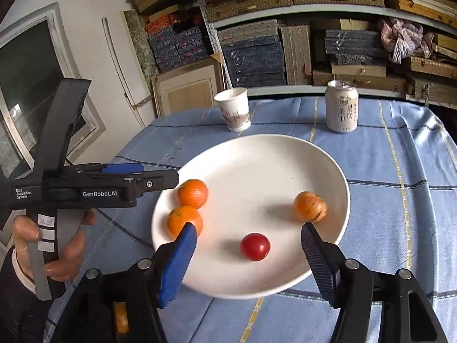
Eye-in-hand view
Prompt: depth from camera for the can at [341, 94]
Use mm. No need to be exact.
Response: The distance from the camera to the can at [341, 94] comes out to 292mm.

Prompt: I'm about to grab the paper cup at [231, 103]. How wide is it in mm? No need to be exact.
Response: From the image, the width of the paper cup at [231, 103] is estimated at 58mm.

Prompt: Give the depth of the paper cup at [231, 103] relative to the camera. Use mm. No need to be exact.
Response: The z-distance from the camera to the paper cup at [231, 103] is 379mm.

